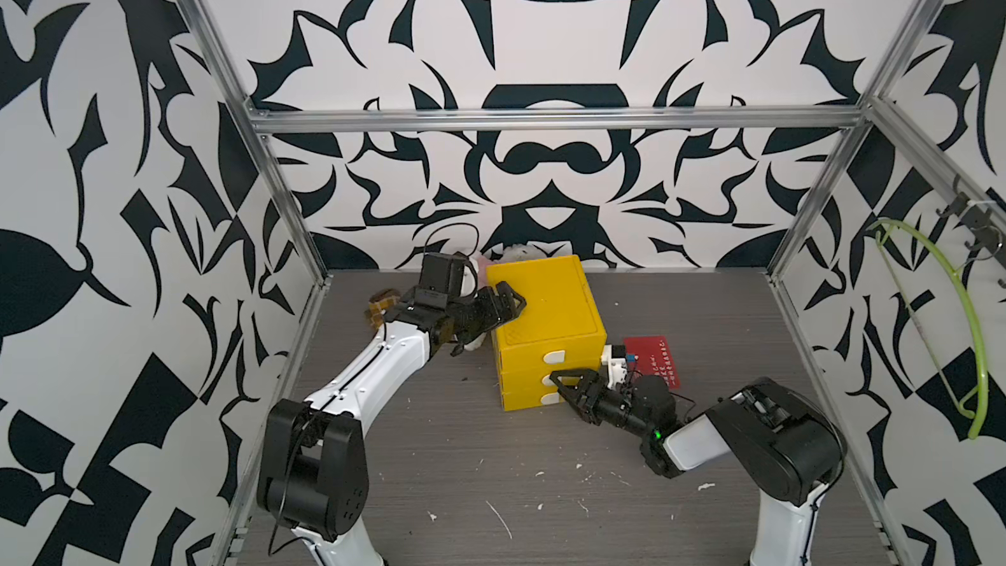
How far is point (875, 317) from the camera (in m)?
0.946
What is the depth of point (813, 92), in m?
0.924
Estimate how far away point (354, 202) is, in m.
1.104
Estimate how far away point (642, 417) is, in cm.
77.9
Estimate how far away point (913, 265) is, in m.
0.838
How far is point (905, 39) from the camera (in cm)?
82.3
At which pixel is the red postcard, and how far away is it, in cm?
(653, 356), 106.3 cm
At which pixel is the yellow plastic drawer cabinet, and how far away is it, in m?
(558, 326), 0.842 m
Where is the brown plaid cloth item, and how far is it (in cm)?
(375, 311), 112.6 cm
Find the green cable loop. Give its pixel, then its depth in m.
(979, 413), 0.674 m
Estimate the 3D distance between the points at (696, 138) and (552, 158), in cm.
30.2
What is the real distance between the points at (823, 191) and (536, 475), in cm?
87.4
